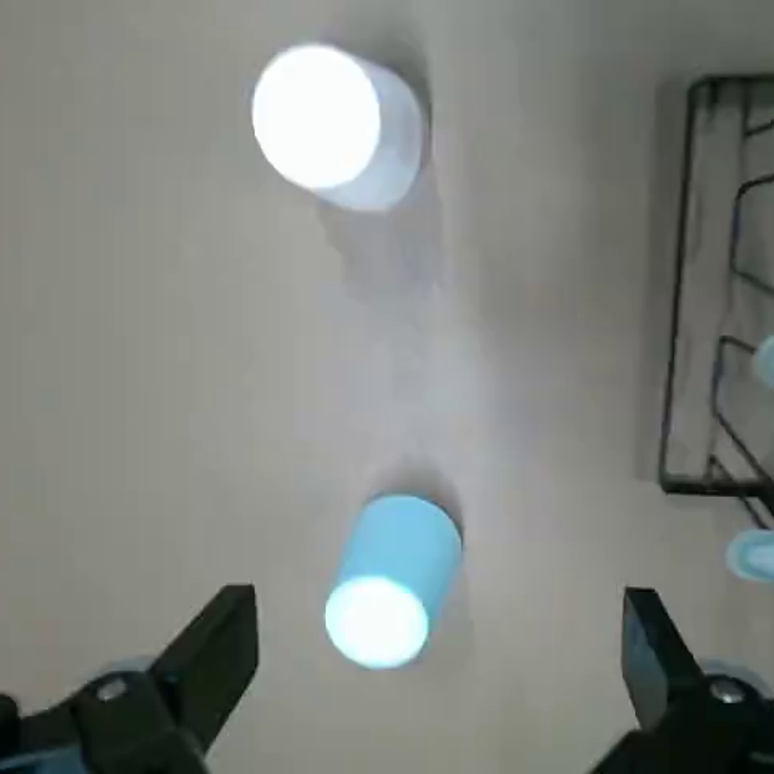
Q1. is the light blue cup at pixel <391, 582> on the gripper's right side
Yes or no?
A1. no

Q2. How much approach distance remains between the fingertips and the light blue cup at pixel <391, 582>?
A2. 157 mm

